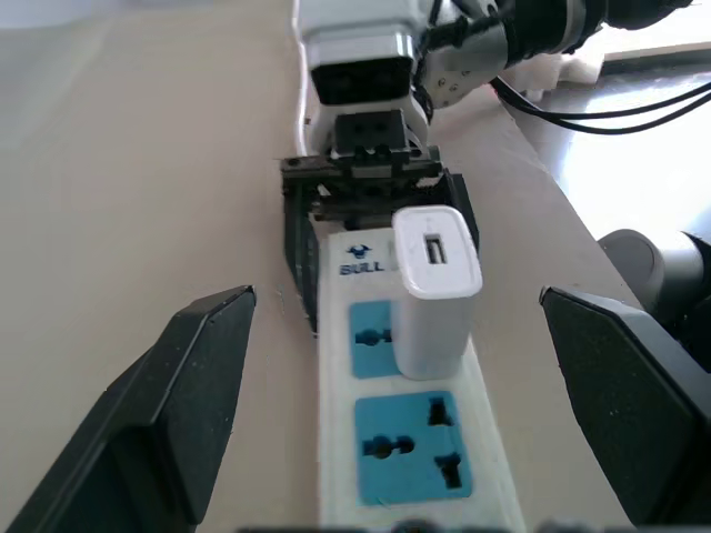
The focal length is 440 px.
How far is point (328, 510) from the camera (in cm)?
13.7
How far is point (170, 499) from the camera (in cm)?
6.8
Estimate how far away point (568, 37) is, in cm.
29.1
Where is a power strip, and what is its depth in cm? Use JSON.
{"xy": [430, 432], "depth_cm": 14.6}
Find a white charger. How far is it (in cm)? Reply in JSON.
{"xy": [438, 260], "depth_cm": 13.8}
